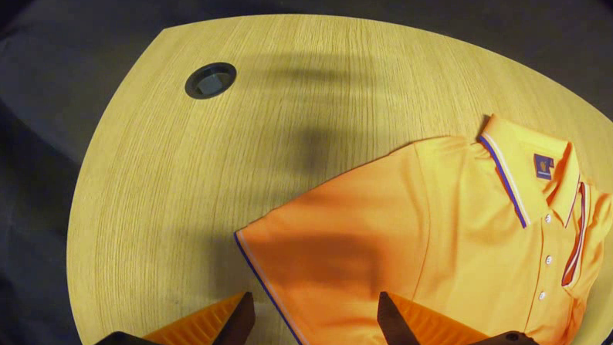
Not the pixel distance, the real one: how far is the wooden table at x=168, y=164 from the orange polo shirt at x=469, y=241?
0.303 meters
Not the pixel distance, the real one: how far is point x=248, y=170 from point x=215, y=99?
0.103 meters
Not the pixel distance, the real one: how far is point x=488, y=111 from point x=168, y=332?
0.373 meters
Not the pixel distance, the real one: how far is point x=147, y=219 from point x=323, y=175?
0.175 meters
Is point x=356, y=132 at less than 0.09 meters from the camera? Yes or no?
no
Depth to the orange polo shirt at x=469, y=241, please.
0.187 meters
